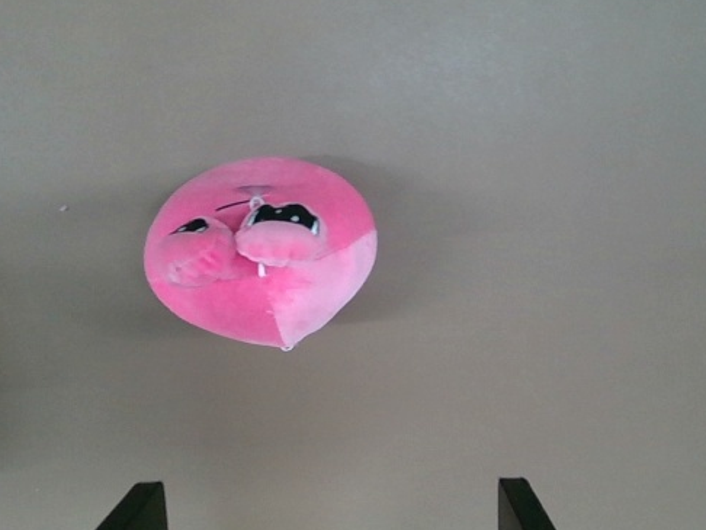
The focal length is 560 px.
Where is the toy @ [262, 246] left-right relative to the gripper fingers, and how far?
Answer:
Left by 5.5 cm
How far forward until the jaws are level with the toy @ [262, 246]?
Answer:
Around 19.7 cm
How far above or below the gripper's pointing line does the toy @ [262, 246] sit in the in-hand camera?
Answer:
Up by 6.2 cm
